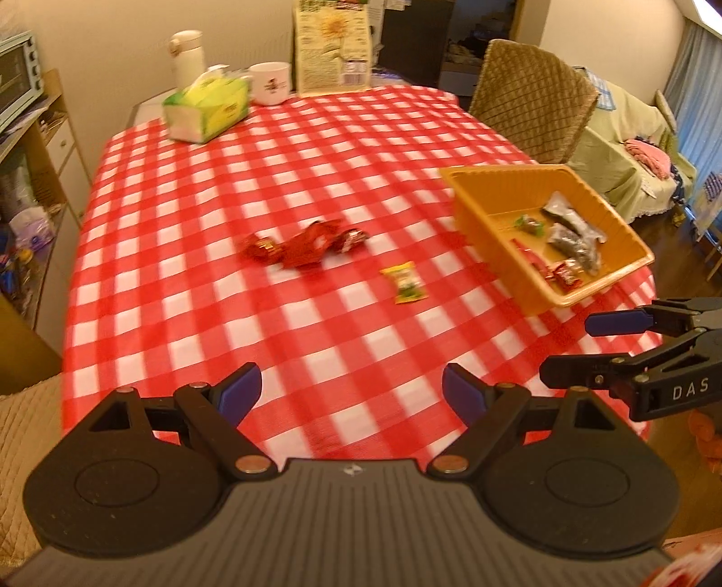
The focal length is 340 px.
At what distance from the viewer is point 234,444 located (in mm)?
66

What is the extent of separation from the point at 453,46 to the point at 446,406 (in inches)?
149.69

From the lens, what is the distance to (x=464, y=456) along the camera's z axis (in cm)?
6.1

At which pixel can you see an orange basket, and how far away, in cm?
[460,181], 38.4 cm

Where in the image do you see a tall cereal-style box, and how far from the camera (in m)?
(332, 45), 0.629 m

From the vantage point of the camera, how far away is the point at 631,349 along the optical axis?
0.309 m

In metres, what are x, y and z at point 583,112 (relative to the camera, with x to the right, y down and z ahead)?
(0.692, -0.519, 0.731)

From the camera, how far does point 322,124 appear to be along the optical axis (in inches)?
22.31

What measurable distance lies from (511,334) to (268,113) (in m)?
0.581

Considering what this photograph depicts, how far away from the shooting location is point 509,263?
0.313 m

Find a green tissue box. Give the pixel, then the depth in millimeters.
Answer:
(208, 111), 468 millimeters

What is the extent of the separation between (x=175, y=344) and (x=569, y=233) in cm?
49.7

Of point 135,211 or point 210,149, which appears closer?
point 135,211

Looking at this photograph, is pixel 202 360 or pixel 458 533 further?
pixel 202 360

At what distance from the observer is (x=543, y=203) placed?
465 millimetres

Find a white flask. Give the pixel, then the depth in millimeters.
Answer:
(186, 57), 489 millimeters

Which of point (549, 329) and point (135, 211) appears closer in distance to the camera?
point (549, 329)

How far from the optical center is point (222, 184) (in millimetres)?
422

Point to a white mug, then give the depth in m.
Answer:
(270, 82), 0.576 m

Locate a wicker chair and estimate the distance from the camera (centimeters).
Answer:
(533, 97), 86.0 centimeters

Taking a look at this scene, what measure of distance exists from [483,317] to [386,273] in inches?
4.33

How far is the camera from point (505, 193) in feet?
1.385

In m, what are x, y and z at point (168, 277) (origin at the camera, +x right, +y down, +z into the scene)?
(-0.194, -0.009, 0.318)
